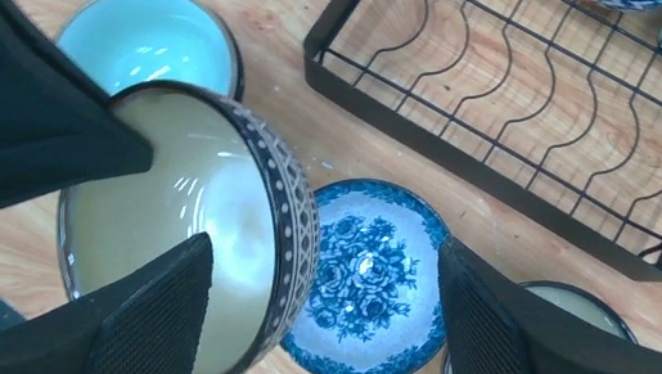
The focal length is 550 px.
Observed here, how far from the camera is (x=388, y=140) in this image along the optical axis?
412 millimetres

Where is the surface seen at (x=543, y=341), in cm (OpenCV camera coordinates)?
(3.0, 2.2, 7.9)

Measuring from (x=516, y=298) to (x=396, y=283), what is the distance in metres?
0.270

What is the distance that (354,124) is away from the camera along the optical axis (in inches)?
16.29

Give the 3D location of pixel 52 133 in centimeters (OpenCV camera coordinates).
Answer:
(-9.6, -1.9, 19.3)

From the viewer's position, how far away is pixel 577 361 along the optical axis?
0.219ft

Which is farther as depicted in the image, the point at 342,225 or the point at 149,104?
the point at 342,225

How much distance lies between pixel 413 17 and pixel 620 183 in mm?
201

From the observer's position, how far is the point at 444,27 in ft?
1.401

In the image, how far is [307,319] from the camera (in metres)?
0.351

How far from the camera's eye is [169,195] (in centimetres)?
23.4

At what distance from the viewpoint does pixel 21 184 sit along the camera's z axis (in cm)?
20.2

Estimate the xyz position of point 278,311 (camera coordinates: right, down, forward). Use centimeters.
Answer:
(-1.6, 3.8, 17.2)

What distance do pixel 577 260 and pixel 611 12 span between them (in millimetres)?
197

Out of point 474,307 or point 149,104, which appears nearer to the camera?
point 474,307

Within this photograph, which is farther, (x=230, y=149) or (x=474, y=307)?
(x=230, y=149)

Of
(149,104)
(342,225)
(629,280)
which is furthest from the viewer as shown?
(629,280)

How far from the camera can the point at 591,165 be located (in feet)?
1.338

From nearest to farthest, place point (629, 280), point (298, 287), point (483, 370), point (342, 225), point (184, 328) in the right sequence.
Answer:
1. point (483, 370)
2. point (184, 328)
3. point (298, 287)
4. point (342, 225)
5. point (629, 280)

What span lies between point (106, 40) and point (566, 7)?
34.4 cm

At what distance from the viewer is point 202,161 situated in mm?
228

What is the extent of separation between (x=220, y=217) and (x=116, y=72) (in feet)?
0.652

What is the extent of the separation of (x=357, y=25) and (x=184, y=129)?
0.801ft
